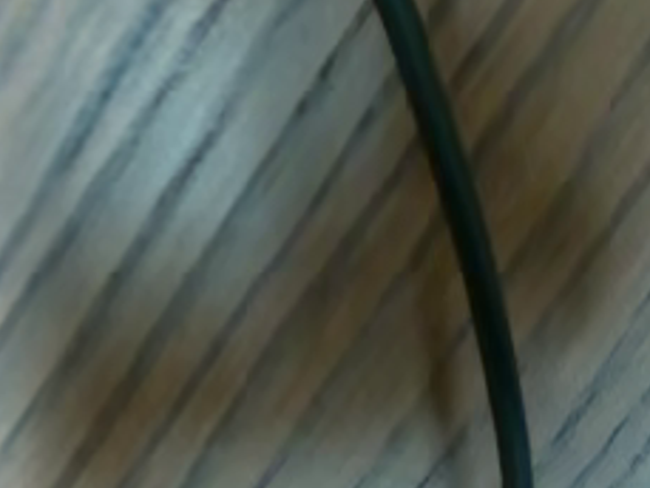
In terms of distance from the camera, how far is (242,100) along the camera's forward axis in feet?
0.434

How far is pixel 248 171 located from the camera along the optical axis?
0.134 meters

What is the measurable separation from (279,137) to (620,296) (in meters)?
0.055

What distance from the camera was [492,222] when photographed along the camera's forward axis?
0.431 feet

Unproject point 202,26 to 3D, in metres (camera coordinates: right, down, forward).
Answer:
(-0.017, -0.031, 0.131)

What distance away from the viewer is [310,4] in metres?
0.129

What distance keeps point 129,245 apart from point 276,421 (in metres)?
0.034

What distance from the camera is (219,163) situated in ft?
0.440

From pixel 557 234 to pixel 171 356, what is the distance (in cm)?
5.9

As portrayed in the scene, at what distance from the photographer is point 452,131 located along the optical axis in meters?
0.128

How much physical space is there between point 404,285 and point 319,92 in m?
0.030

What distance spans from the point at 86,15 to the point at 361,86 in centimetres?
4.0

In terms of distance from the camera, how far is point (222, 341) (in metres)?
0.138

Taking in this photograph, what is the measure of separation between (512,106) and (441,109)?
10mm

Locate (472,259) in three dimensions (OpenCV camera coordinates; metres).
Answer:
(0.021, 0.002, 0.130)

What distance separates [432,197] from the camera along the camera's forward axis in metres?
0.132

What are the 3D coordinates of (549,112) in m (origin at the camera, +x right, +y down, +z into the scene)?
(0.032, -0.019, 0.128)

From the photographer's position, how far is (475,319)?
13.2cm
